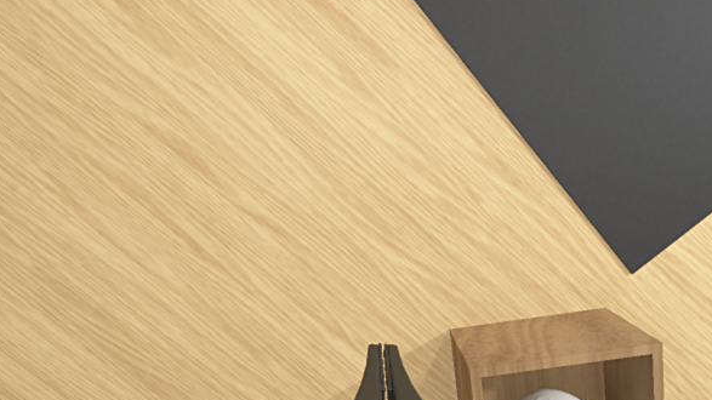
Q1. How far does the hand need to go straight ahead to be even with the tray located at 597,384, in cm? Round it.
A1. Looking down the gripper's axis, the fingertips are behind the tray by 8 cm.

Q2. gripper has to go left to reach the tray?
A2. No

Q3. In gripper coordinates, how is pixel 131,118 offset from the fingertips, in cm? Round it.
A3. The move that takes the tool tip to pixel 131,118, in its own frame, is 15 cm left, 10 cm up and 9 cm forward.

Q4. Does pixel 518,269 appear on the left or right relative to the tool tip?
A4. To grasp pixel 518,269, the jaws have to slide right.

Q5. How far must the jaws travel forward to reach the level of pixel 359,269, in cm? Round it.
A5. To be level with pixel 359,269, the gripper must still advance 9 cm.

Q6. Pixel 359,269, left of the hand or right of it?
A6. Pixel 359,269 is positioned to the gripper's left.

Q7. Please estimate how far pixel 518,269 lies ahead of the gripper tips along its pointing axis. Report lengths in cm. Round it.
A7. In the pointing direction, the distance still to close between the jaws and pixel 518,269 is 9 cm.

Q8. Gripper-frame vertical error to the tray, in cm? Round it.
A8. In the eye-in-hand camera, the up/down gap between the gripper's aim and the tray is 8 cm down.

